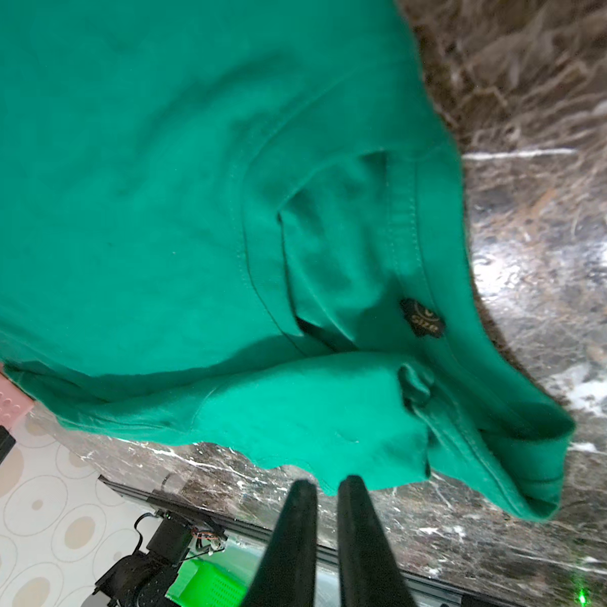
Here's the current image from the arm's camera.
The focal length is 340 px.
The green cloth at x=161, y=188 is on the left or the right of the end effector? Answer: left
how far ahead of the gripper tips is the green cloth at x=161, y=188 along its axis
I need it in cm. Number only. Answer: 9.0
